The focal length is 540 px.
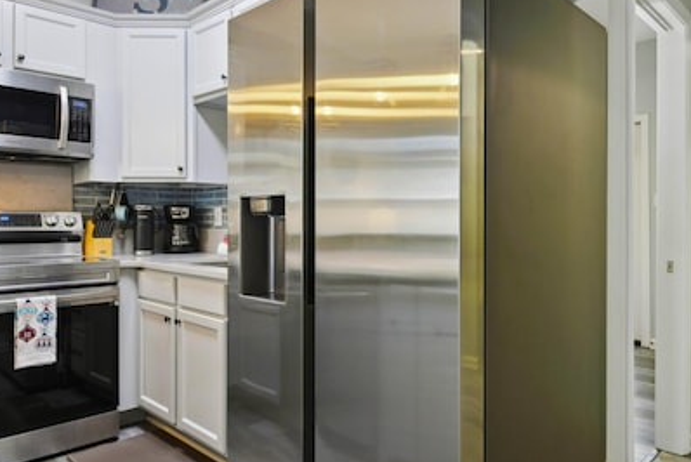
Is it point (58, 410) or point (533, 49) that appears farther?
point (58, 410)

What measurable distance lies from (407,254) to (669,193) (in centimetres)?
193

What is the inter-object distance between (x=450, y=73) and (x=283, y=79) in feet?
1.97

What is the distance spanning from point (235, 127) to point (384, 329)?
2.82ft

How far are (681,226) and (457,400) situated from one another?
76.1 inches

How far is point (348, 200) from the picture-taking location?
138cm

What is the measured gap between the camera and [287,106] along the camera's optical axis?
1.56 m

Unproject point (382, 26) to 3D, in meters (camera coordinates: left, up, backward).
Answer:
(-0.09, 0.48, -1.30)

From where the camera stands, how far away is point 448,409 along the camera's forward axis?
116 cm

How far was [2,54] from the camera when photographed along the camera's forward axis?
2772mm

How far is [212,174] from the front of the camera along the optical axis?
3.25 meters

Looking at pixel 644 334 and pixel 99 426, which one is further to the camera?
pixel 644 334

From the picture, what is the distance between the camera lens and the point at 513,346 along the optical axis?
1243mm

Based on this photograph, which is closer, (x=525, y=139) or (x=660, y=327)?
(x=525, y=139)

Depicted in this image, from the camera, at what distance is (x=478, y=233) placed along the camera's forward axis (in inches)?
45.1

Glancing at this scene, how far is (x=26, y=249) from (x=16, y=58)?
3.18 feet

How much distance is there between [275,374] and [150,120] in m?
2.06

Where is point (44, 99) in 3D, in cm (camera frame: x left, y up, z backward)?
(151, 66, -285)

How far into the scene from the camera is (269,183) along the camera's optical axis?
1.62 m

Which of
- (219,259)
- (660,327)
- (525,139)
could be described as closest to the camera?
(525,139)

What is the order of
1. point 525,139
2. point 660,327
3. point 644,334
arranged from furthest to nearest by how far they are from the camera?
point 644,334, point 660,327, point 525,139

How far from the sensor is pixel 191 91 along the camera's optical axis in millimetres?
3125

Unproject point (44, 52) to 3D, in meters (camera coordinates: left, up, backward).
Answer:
(1.53, 0.91, -2.89)
